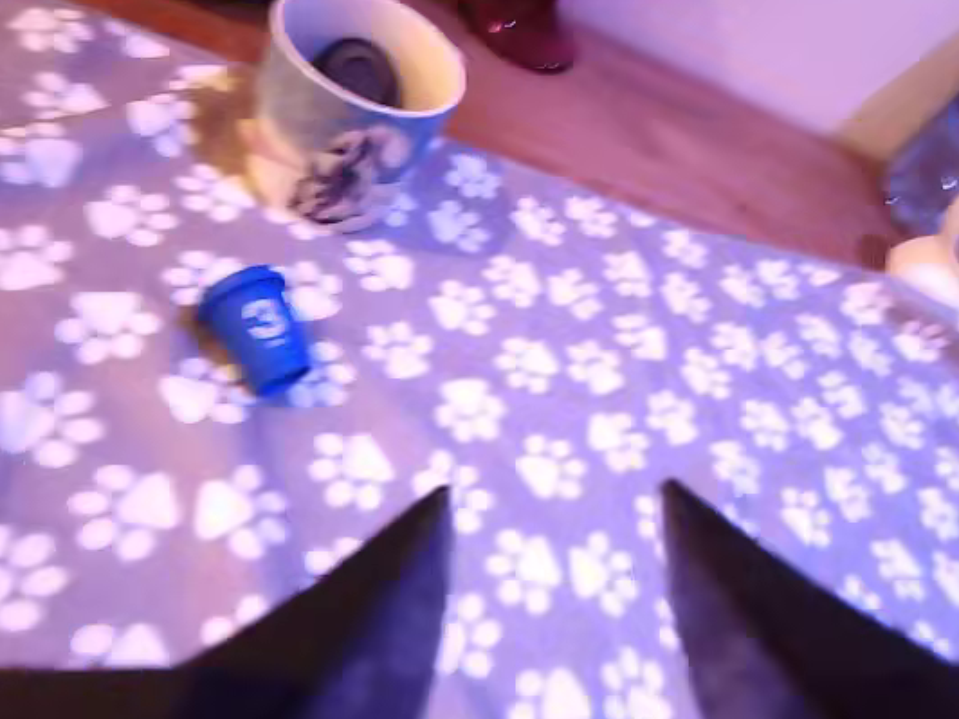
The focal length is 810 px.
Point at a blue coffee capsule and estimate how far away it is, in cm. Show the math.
Position in the image: (255, 327)
Edges: (225, 277), (300, 378)
Span in pixels = √((300 − 225)² + (378 − 277)²) = 126 px
Physical span ≈ 4.6 cm
Distance from the camera = focal length × physical span ÷ span in pixels = 810 × 4.6 ÷ 126 = 29.6 cm
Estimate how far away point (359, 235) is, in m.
0.39
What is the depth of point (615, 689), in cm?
30.9
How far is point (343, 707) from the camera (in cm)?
7.9
